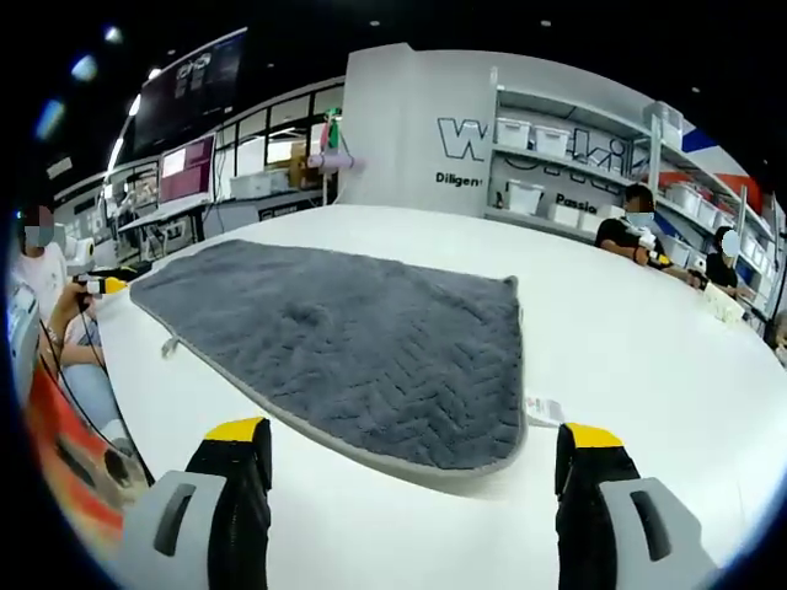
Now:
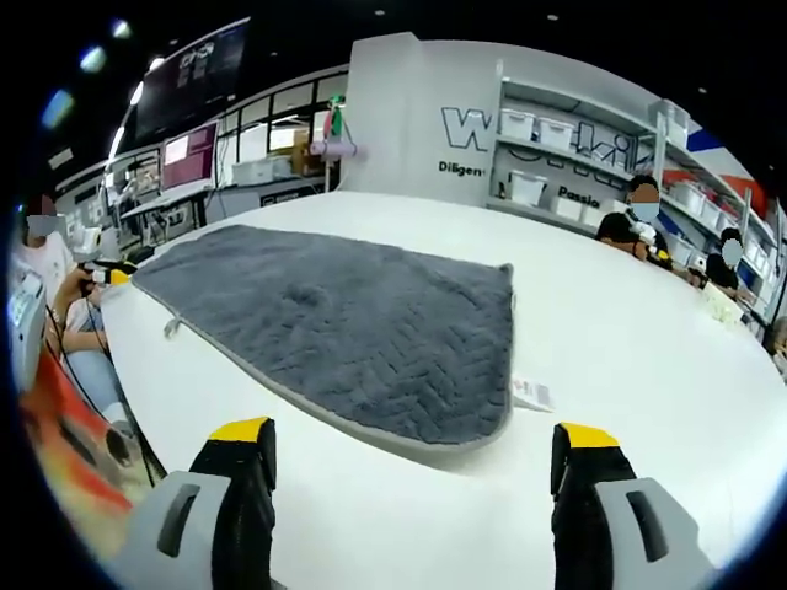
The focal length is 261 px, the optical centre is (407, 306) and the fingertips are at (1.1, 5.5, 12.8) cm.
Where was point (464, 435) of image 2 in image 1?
[479, 459]
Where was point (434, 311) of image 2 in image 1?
[439, 328]
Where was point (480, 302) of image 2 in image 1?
[485, 317]
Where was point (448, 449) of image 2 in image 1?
[462, 474]
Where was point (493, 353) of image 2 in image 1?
[503, 370]
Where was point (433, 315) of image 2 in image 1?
[438, 332]
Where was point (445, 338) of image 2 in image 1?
[452, 356]
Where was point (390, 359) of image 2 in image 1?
[397, 381]
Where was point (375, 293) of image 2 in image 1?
[378, 310]
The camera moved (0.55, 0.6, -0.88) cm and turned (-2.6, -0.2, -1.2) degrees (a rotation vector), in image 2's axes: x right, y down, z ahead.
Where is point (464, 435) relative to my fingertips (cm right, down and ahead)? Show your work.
Match in image 1: (479, 459)
Lens distortion: too large to triangulate
Estimated depth ≈ 15.1 cm
Right of the camera ≈ 3.7 cm
Down from the camera ≈ 8.3 cm
Offset = (right, down, depth) − fingertips = (3.7, 8.3, 15.1) − (1.1, 5.5, 12.8) = (2.6, 2.8, 2.3) cm
Is that point where the fingertips would close? no
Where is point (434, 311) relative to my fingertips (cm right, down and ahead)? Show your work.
Match in image 1: (439, 328)
Lens distortion: small
Corrected for the turn = (439, 328) rotated by (2.6, 0.2, 1.2) degrees = (439, 317)
Parallax in y = 317 − 311 = 6 px, too small to triangulate
Estimated depth ≈ 27.7 cm
Right of the camera = (x − centre x) × depth / focal length = (434 − 407) × 27.7 / 261 = 2.9 cm
Down from the camera = (y − centre y) × depth / focal length = (311 − 306) × 27.7 / 261 = 0.5 cm
Offset = (right, down, depth) − fingertips = (2.9, 0.5, 27.7) − (1.1, 5.5, 12.8) = (1.8, -5.0, 14.9) cm
Is that point where the fingertips would close? no
